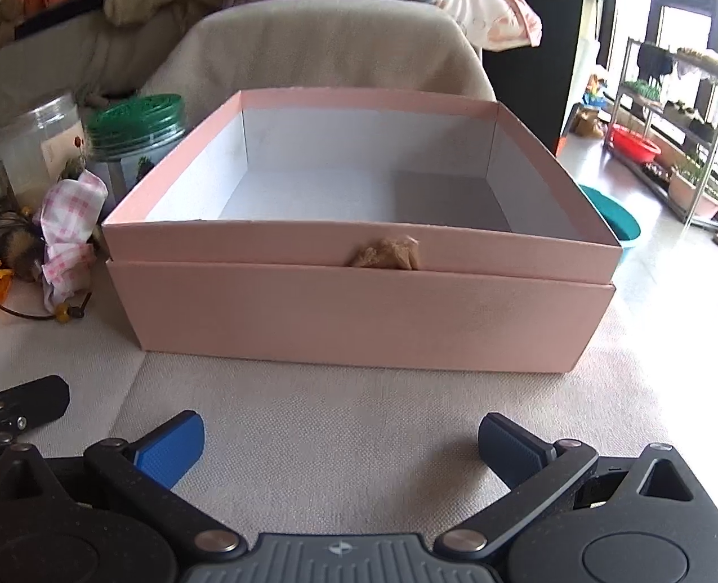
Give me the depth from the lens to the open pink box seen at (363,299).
roughly 0.149 metres
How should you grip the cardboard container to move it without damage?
Gently pinch one wall, without crushing it.
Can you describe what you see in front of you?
An open pink box with a pale interior sits on a light cloth-covered surface in front of my gripper. To its left are jars and a piece of checked fabric. In the background on the right, a metal shelf holds plants and other items near bright windows.
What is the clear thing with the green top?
It is a clear jar with a green lid.
